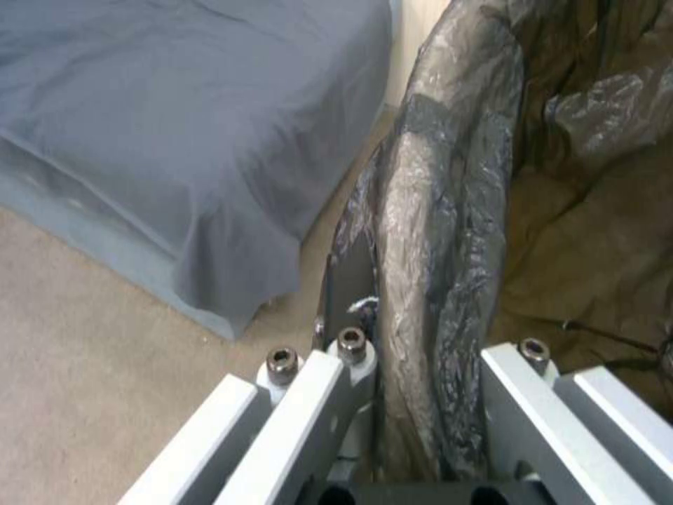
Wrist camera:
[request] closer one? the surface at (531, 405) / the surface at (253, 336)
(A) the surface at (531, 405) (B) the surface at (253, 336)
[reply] A
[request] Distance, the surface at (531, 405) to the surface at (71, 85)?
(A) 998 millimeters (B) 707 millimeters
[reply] B
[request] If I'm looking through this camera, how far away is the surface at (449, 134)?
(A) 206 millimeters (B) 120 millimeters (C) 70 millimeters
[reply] B
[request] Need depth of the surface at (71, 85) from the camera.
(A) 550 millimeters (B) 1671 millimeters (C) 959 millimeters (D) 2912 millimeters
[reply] A
